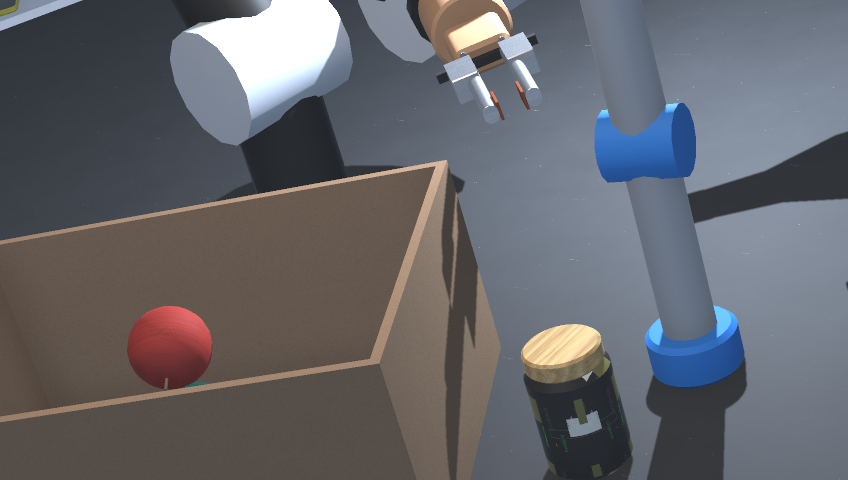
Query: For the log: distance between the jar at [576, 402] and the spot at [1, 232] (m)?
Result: 0.94 m.
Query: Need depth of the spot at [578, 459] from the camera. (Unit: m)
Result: 1.39 m.
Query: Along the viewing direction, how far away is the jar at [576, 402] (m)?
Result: 1.37 m.
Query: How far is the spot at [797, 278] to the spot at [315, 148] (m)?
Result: 0.45 m.
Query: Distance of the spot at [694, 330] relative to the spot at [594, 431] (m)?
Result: 0.13 m.
